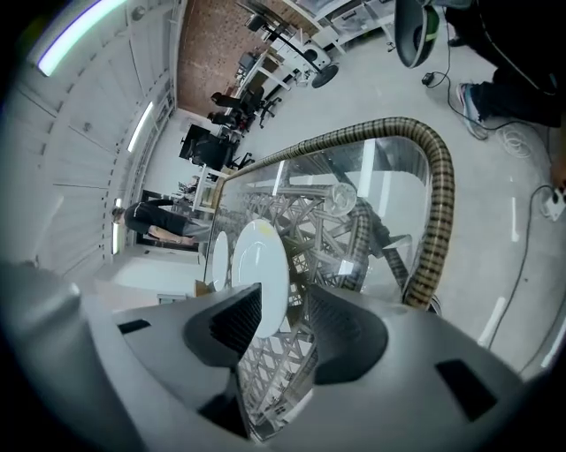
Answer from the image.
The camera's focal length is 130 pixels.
What distance is the spot at pixel (291,115) from the camera at?
Options: 102 centimetres | 165 centimetres | 63 centimetres
=> 165 centimetres
What's the distance to the spot at pixel (229,132) from the camera position?
Options: 402 centimetres | 862 centimetres
=> 402 centimetres
What's the depth to the spot at pixel (172,266)?
Options: 486 centimetres | 310 centimetres | 198 centimetres | 761 centimetres
=> 310 centimetres
Measure the straight-line distance from the spot at pixel (247,140) to the spot at pixel (291,115).
Options: 600 centimetres | 114 centimetres | 345 centimetres | 198 centimetres
=> 198 centimetres
Check which of the spot at pixel (170,157) and the spot at pixel (171,276) is farther from the camera.
Options: the spot at pixel (171,276) | the spot at pixel (170,157)
=> the spot at pixel (170,157)
